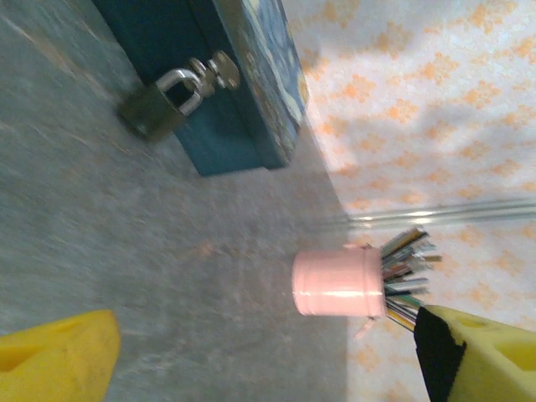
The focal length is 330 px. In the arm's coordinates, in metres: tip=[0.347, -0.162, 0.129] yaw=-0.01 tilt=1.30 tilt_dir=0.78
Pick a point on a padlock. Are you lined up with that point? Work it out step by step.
Padlock: pixel (157, 105)
Going straight down, the gripper lands at: (11, 318)
Error right in the image ≈ 0.043 m
Error up in the image ≈ 0.120 m
Image right, in the arm's axes = (cos(yaw), sin(yaw)) = (cos(-0.01), sin(-0.01)) = (1.000, -0.010)
Image up, in the arm's axes = (-sin(yaw), cos(yaw)) = (0.010, 1.000)
Move = error right × image right + error up × image up = 0.043 × (1.000, -0.010) + 0.120 × (0.010, 1.000) = (0.044, 0.120) m
Goal = tip + move = (0.347, -0.162) + (0.044, 0.120) = (0.391, -0.042) m
Distance to move = √(0.044² + 0.120²) = 0.128 m
Lined up (within 0.02 m)? 0.128 ≥ 0.02, so no
